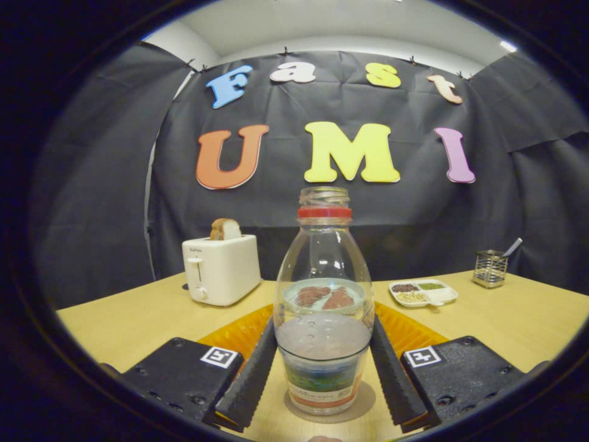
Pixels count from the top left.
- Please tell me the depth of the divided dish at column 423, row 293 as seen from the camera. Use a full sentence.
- Seen from the camera, the divided dish at column 423, row 293 lies at a depth of 14.7 inches.
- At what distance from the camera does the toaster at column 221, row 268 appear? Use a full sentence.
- Relative to the camera, the toaster at column 221, row 268 sits at a depth of 15.7 inches.
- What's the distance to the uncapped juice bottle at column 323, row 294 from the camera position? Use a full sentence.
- The uncapped juice bottle at column 323, row 294 lies at roughly 3.6 inches from the camera.
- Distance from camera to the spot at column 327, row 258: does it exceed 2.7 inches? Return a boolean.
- True
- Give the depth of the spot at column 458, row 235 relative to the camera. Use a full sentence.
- The distance between the lens and the spot at column 458, row 235 is 23.4 inches.
